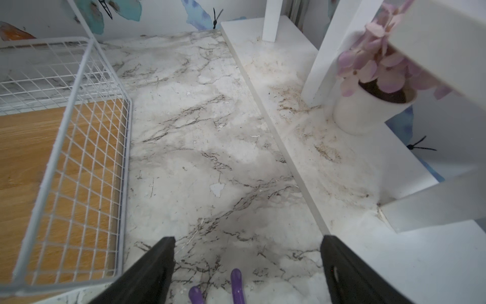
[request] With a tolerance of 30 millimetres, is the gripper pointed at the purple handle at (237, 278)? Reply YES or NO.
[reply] NO.
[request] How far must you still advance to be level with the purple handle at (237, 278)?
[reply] Around 0.6 inches to go.
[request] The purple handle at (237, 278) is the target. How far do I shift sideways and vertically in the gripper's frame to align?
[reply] Move 0.3 inches to the left and 2.2 inches down.
